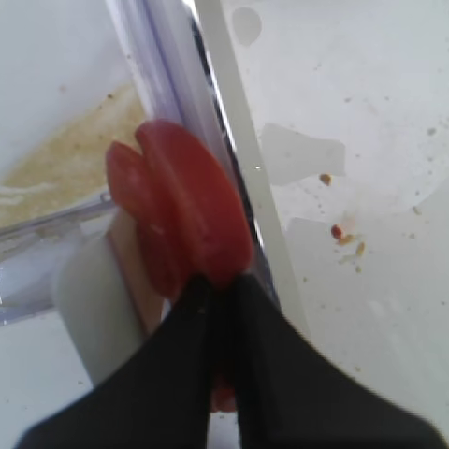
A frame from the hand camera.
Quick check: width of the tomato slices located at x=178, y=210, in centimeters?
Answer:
2.9 cm
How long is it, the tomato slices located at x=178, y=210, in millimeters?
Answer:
48 mm
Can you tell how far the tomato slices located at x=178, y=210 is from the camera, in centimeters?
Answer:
11.9 cm
